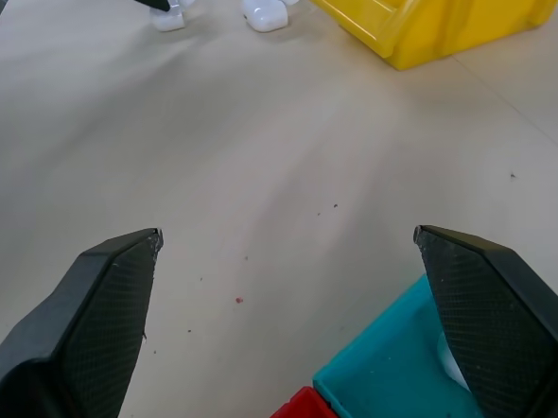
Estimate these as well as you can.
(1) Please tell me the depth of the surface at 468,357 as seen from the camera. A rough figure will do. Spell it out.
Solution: Eight centimetres
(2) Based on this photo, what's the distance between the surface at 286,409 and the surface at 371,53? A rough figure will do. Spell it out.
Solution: Twenty-eight centimetres
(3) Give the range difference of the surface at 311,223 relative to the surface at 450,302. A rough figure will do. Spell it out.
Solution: Eleven centimetres
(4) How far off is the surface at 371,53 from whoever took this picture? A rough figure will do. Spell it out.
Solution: Thirty centimetres
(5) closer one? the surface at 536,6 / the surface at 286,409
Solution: The surface at 286,409
